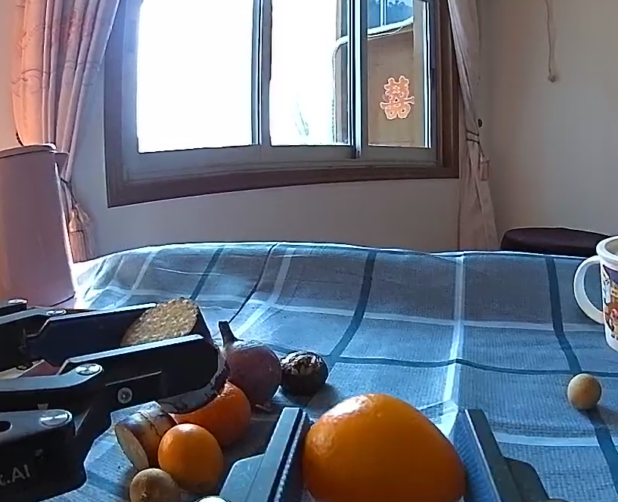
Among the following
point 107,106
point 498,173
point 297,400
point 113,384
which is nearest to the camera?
point 113,384

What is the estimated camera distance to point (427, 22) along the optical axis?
227.3 centimetres

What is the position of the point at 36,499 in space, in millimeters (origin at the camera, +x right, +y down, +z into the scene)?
(-65, 54, 82)

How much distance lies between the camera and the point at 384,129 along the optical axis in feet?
7.416

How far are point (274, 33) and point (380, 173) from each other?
0.793 meters

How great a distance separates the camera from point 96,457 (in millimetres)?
251

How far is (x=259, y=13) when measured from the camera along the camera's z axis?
1.635 metres

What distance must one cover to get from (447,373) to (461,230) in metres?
2.293

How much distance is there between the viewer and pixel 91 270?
68.2 cm

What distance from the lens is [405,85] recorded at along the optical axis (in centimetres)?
233.9

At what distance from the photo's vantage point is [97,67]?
1.126 m

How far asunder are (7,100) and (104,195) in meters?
0.430

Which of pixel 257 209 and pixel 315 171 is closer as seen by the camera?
pixel 257 209

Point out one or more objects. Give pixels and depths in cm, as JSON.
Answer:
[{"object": "pink kettle", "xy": [15, 227], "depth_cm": 53.1}]

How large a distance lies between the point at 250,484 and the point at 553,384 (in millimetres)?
301

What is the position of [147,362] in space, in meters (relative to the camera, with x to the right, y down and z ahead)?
(-0.051, 0.033, 0.136)

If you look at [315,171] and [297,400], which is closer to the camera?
[297,400]

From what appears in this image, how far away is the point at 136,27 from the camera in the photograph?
4.221ft
